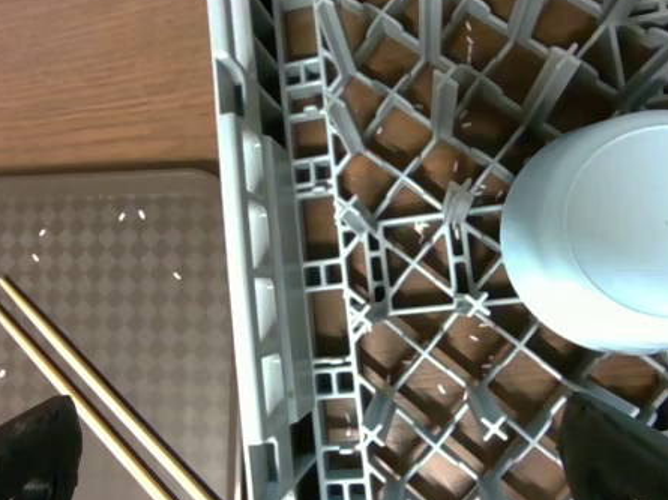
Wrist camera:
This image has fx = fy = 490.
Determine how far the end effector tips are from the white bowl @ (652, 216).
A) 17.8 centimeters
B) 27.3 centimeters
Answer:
A
